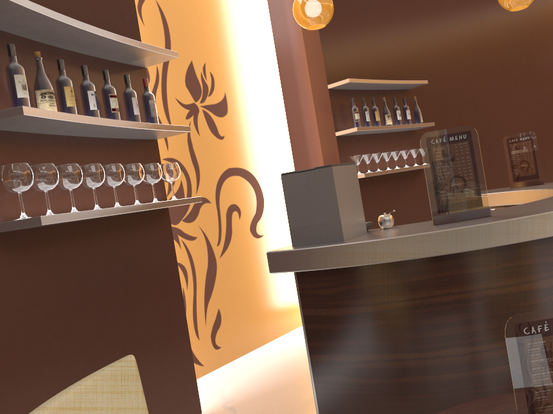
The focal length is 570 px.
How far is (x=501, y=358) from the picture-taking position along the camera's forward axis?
2.32 metres

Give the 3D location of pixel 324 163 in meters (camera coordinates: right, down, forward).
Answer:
(0.46, -0.42, 5.39)

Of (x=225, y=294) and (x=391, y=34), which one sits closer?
(x=225, y=294)

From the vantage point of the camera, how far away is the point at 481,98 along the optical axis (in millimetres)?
6661

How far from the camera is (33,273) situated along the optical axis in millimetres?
2463

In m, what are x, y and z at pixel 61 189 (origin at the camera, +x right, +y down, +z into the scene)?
(-1.01, -0.08, 2.72)

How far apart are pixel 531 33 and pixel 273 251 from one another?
19.7ft

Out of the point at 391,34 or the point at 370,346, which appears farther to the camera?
the point at 391,34

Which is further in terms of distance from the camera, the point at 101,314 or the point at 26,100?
the point at 101,314

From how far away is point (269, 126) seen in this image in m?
5.73

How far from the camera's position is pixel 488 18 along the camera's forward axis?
6.78 m

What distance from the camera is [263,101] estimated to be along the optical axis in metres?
5.70

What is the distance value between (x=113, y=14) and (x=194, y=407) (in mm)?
2371

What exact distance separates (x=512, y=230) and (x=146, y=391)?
6.74ft

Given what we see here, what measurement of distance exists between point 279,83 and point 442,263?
13.1 ft

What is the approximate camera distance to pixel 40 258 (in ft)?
8.27

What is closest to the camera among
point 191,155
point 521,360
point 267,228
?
point 521,360

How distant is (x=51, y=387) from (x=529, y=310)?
6.66 ft

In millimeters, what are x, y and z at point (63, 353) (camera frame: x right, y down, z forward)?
(-943, 650, 2577)

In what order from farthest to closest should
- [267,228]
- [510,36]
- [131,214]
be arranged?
[510,36]
[267,228]
[131,214]

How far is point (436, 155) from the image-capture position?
8.22ft

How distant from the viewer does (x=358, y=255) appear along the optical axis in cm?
235

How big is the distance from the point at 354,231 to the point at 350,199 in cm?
14
